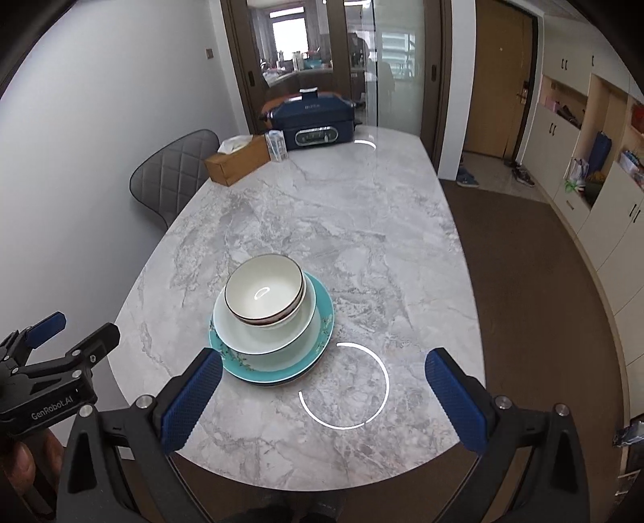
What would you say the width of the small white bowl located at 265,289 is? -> 11.6 centimetres
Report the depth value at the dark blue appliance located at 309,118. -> 74.5 centimetres
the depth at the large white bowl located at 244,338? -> 32.6 centimetres
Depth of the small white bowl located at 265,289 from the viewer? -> 34.8 centimetres
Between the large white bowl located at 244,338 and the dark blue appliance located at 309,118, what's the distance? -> 77.8 centimetres
